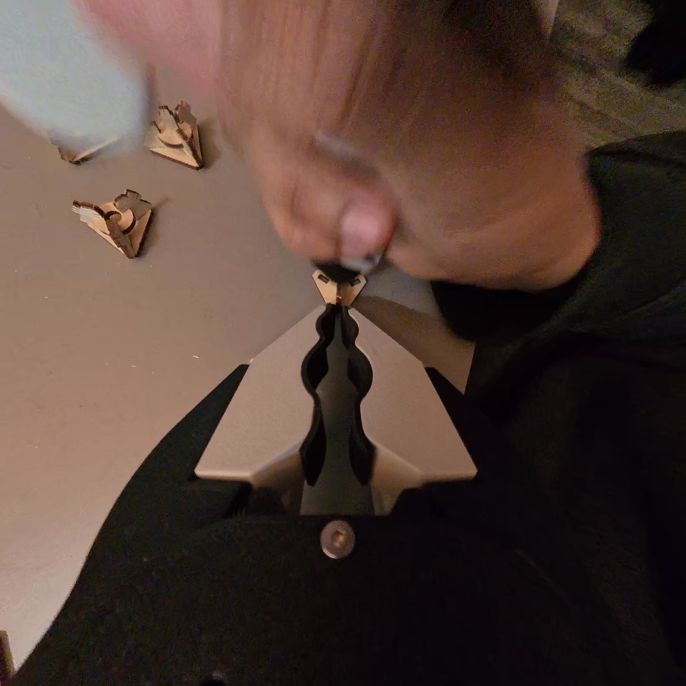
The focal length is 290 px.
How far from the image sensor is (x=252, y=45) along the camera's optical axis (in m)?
0.036

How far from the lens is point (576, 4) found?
1378mm

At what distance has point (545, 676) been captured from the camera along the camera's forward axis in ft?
0.122

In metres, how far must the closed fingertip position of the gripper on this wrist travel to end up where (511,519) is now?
0.113

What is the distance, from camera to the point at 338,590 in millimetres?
44

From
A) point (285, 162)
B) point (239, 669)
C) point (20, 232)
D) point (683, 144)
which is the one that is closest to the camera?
point (239, 669)

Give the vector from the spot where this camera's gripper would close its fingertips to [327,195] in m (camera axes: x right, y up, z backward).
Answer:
(-0.004, 0.020, 0.085)

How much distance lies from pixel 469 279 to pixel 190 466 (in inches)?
3.83

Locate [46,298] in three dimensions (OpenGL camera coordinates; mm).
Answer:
(-141, 21, -137)

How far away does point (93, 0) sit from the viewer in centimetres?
3.8

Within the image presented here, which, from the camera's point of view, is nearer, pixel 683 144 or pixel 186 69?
pixel 186 69

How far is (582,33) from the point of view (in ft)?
4.409

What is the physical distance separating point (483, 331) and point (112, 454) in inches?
7.12

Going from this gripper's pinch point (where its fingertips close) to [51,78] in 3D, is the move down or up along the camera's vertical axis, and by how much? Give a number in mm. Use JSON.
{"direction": "up", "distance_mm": 27}

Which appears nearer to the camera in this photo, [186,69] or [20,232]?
[186,69]

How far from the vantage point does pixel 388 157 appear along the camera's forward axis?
4.9 cm

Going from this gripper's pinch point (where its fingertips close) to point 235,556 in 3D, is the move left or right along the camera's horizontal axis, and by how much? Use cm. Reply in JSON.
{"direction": "left", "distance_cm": 1.8}

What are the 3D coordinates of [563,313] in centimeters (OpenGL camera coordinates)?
(8.2, 1.1, -10.8)

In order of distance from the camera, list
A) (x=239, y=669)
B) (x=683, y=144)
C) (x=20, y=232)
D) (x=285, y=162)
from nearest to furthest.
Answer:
(x=239, y=669)
(x=285, y=162)
(x=683, y=144)
(x=20, y=232)

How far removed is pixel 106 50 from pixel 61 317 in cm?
13.9

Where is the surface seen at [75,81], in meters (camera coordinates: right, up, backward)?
(-0.042, 0.041, -0.045)

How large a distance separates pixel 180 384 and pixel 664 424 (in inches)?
9.44

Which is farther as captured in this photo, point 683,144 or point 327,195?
point 683,144

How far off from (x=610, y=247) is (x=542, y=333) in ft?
0.140

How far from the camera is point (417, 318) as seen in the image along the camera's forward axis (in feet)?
0.537

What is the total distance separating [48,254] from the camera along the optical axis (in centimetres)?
14.1

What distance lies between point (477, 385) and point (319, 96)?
0.520 feet
